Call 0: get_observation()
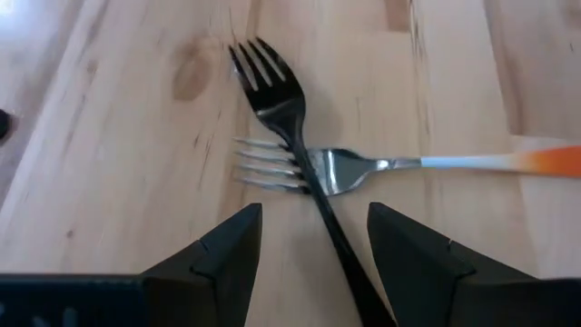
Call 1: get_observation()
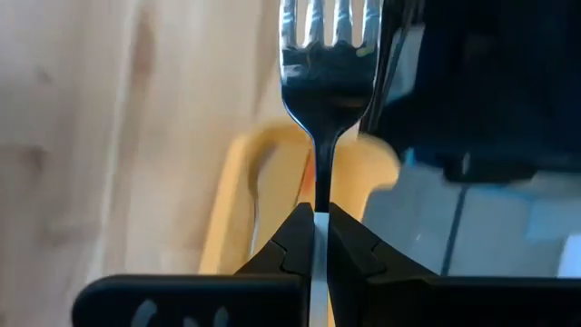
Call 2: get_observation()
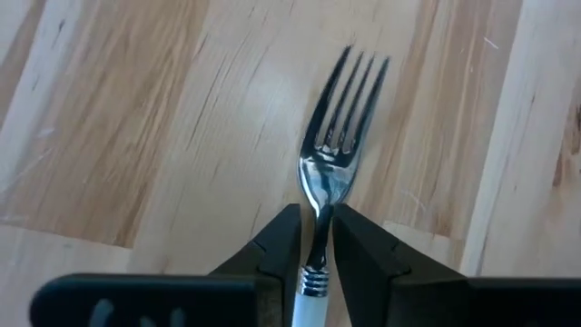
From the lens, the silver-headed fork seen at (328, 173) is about 97 millimetres away.
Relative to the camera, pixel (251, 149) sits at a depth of 95 millimetres.
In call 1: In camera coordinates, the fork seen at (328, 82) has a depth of 86 millimetres.
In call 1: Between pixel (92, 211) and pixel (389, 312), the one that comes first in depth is pixel (389, 312).
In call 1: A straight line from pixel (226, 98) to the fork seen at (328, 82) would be 192 millimetres long.
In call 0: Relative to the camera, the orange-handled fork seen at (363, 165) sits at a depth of 128 millimetres.
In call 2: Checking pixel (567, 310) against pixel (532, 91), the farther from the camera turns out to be pixel (532, 91).
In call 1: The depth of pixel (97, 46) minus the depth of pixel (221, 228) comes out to -54 millimetres.
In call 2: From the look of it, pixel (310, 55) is 98 millimetres from the camera.
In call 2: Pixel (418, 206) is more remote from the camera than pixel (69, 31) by 32 millimetres.
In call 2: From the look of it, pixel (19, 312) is 79 millimetres from the camera.
